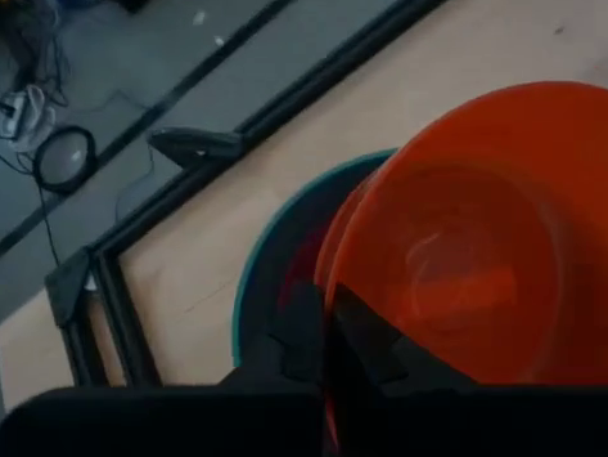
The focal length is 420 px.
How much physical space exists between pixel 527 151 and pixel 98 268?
1.310ft

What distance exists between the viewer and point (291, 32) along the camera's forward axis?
1.441m

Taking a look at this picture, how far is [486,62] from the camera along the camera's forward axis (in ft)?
1.142

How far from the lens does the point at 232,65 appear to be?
149.6 cm

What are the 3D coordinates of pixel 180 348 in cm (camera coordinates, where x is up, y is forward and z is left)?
(-10.9, 37.4, 11.3)

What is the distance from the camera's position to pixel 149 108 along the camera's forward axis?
5.199ft

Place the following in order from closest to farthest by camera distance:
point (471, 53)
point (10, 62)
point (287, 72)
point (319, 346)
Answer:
point (319, 346)
point (471, 53)
point (287, 72)
point (10, 62)

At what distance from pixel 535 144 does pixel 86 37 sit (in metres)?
2.212

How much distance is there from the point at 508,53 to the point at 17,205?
1950 millimetres

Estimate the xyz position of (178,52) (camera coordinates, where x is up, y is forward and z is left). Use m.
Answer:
(0.695, 1.623, 0.498)

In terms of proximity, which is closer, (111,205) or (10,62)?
(111,205)

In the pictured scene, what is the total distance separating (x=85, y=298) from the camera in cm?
41.6

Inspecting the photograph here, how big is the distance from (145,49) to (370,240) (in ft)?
6.095

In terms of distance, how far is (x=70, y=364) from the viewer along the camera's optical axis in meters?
0.387

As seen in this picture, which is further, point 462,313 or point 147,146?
point 147,146

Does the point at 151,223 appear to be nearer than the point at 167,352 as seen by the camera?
No

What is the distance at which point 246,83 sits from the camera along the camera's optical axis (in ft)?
4.751

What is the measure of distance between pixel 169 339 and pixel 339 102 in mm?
271

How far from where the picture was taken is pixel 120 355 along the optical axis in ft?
1.214

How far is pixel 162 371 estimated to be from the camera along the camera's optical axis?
374mm

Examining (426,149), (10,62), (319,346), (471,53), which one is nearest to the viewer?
(319,346)

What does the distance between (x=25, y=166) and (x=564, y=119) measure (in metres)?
2.096

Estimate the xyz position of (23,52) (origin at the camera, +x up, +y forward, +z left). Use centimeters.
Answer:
(86.6, 198.0, 137.9)
